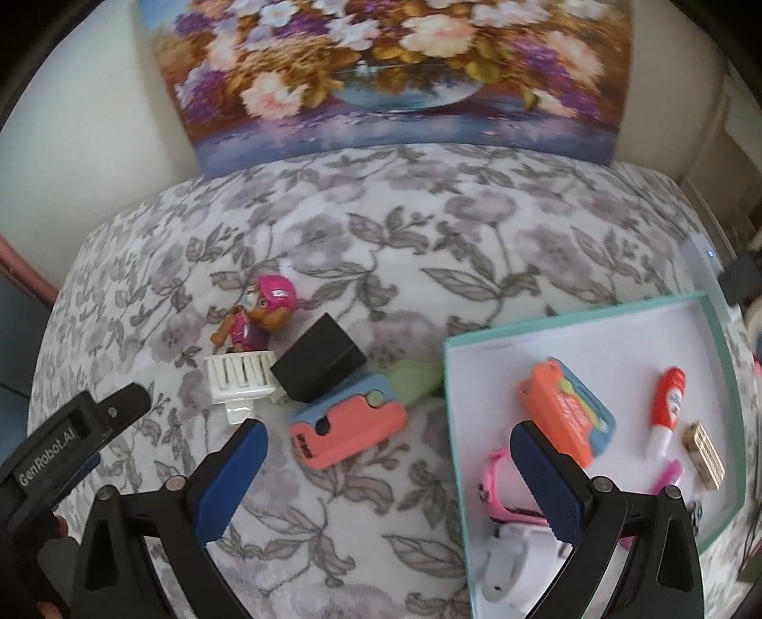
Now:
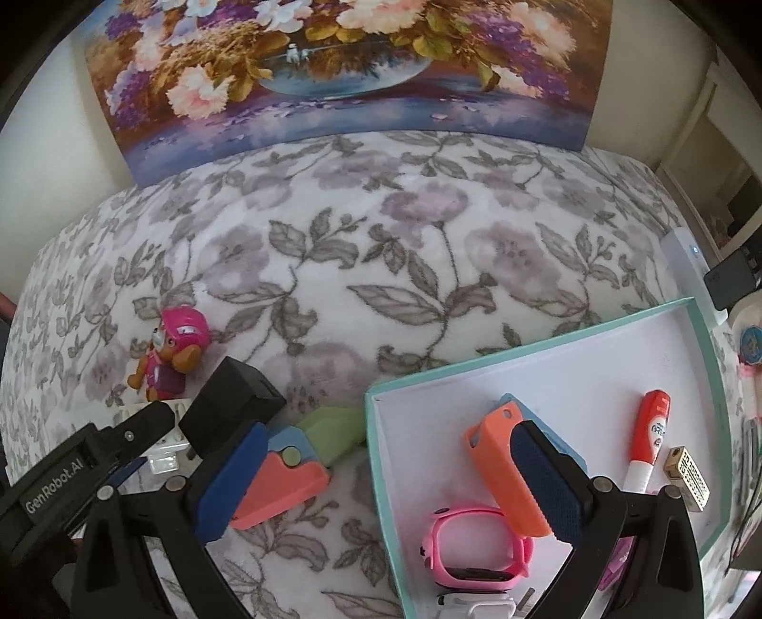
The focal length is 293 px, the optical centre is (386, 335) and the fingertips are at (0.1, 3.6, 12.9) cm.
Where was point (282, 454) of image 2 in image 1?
[367, 396]
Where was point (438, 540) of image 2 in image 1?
[496, 476]
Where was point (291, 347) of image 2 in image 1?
[373, 314]
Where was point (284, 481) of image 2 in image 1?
[366, 420]
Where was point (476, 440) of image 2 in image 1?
[527, 389]
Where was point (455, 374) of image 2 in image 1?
[509, 336]
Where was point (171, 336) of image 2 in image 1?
[265, 298]
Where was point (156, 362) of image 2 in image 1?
[245, 321]
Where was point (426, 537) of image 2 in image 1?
[486, 474]
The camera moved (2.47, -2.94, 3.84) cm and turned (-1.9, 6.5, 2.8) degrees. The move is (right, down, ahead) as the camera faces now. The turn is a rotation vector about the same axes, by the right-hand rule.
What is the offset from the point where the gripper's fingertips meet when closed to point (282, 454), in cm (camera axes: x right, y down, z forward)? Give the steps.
In image 1: (367, 396)
Lens distortion: too large to triangulate
Estimated depth ≈ 13.7 cm
Right of the camera ≈ -5.4 cm
Down from the camera ≈ 6.2 cm
From the fingertips = (right, down, depth) − fingertips = (-5.4, 6.2, 13.7) − (0.1, 3.6, 12.9) = (-5.5, 2.6, 0.8) cm
Between the fingers? no
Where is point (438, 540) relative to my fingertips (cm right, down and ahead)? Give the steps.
In image 1: (496, 476)
Lens distortion: too large to triangulate
Estimated depth ≈ 11.9 cm
Right of the camera ≈ 2.6 cm
Down from the camera ≈ 10.3 cm
From the fingertips = (right, down, depth) − fingertips = (2.6, 10.3, 11.9) − (0.1, 3.6, 12.9) = (2.5, 6.7, -1.0) cm
Between the fingers? no
